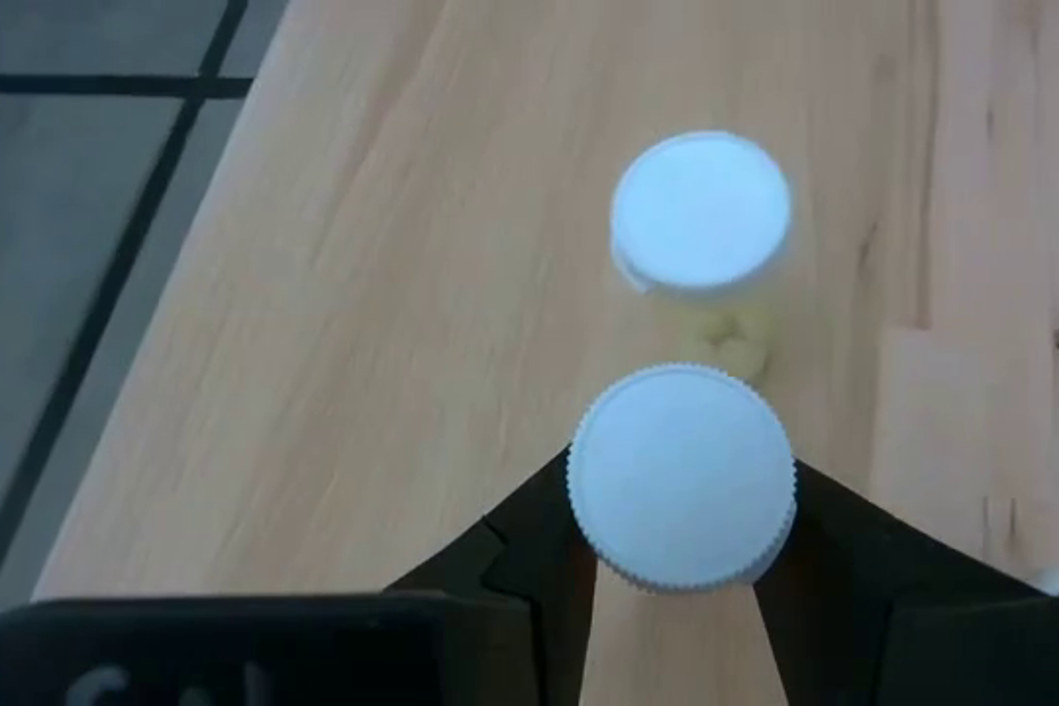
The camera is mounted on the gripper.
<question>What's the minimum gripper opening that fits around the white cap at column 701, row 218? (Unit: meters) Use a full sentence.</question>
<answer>Measured across, the white cap at column 701, row 218 comes to 0.026 m.</answer>
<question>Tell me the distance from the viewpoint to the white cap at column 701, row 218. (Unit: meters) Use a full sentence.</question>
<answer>Looking through the camera, the white cap at column 701, row 218 is about 0.091 m away.</answer>
